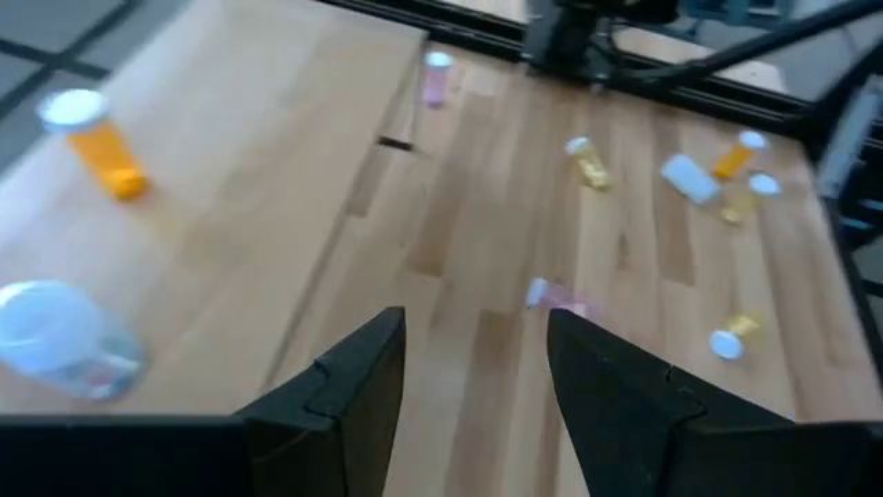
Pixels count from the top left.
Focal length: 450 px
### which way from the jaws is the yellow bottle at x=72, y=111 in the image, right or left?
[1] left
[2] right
1

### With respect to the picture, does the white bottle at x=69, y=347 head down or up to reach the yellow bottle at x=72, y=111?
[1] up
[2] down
1

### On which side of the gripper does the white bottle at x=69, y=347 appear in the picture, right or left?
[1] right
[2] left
2

